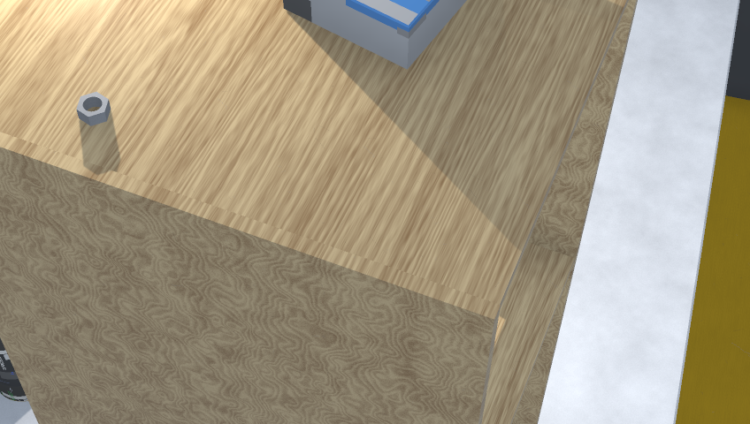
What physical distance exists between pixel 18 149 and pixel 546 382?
0.546 meters

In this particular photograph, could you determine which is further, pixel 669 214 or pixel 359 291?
pixel 669 214

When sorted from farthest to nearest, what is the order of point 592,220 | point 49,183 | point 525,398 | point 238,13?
point 592,220 → point 525,398 → point 238,13 → point 49,183

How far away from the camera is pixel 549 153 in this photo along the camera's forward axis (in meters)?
0.582

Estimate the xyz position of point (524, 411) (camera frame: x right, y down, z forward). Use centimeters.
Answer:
(12.1, 16.0, 106.5)

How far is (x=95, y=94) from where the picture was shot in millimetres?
591

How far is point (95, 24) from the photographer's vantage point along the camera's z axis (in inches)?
24.61

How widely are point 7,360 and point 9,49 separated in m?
0.502

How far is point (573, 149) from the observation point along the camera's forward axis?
2.595ft

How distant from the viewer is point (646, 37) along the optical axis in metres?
1.371

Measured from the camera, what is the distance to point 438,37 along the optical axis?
2.039ft

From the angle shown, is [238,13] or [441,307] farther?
[238,13]

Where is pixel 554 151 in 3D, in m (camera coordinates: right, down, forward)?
(0.079, -0.027, 0.582)

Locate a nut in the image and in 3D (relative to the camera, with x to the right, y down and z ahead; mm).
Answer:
[91,102], at (-127, -49, 593)

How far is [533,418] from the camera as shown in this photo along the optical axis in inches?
42.04

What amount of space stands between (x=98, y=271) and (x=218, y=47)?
0.406 ft

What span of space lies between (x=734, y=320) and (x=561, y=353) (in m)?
1.142

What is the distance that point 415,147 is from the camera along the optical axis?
1.913 feet
